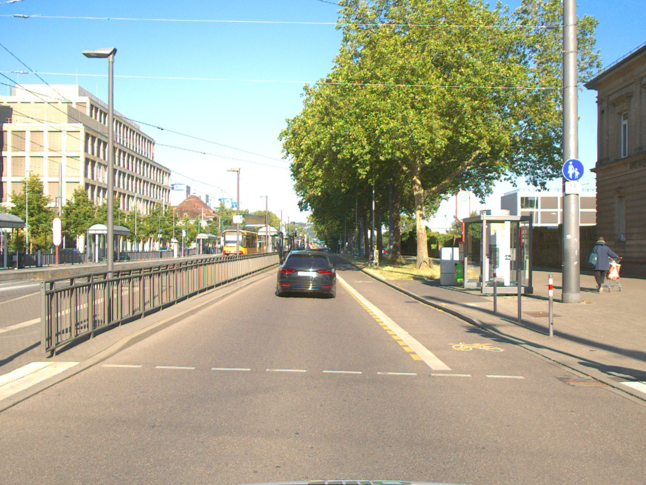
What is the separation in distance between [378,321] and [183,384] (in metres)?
7.21

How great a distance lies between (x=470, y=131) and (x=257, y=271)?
13447mm

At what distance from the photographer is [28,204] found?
221 ft

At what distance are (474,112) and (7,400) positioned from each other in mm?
34542

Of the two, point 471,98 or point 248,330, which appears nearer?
point 248,330

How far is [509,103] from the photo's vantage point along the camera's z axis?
118ft

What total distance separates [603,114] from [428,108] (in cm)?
926

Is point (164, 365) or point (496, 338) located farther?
point (496, 338)

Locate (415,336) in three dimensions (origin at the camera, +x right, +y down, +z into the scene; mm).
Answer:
(1641, 1601, 11611)

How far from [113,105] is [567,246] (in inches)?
1305

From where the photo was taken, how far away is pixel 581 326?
1294 cm

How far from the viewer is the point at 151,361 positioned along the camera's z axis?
851 cm

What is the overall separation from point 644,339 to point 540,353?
2565 mm

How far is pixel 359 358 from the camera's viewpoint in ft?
29.9

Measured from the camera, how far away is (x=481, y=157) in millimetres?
41791

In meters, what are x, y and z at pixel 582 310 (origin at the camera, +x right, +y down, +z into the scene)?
(6.25, 1.55, 15.71)

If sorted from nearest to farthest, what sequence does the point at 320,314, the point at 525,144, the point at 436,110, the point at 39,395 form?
the point at 39,395 < the point at 320,314 < the point at 436,110 < the point at 525,144

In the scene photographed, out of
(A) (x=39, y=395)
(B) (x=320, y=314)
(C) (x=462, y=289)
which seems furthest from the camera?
(C) (x=462, y=289)

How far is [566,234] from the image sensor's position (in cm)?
3933

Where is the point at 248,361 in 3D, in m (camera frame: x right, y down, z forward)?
(-0.98, 1.49, 8.56)

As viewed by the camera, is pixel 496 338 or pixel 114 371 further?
pixel 496 338

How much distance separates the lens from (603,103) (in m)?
34.1

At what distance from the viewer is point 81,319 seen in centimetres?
944
